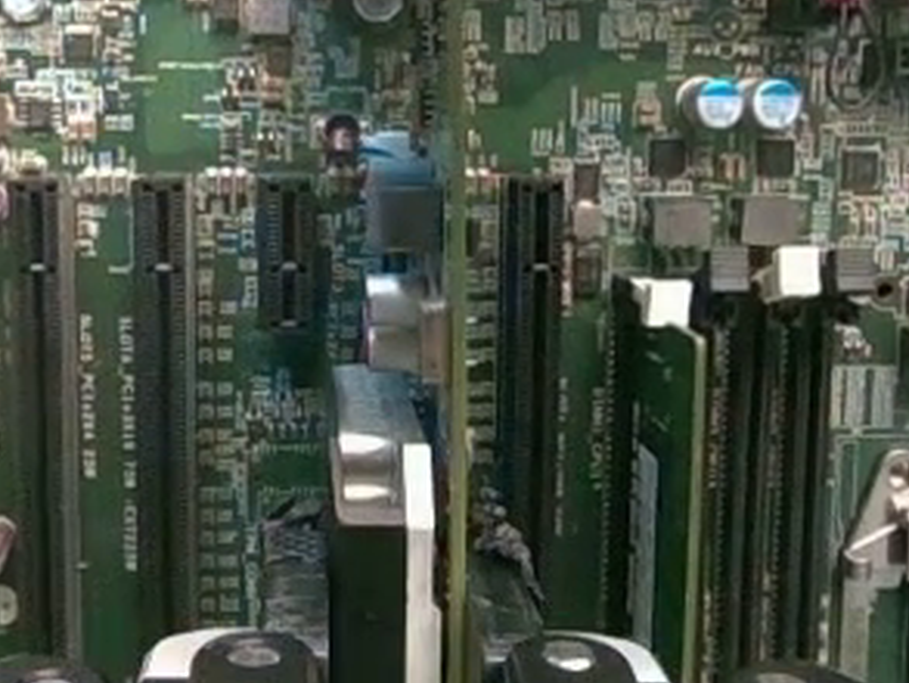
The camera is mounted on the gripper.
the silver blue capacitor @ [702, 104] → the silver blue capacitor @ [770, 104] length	1.1 cm.
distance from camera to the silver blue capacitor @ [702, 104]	20.0 cm.
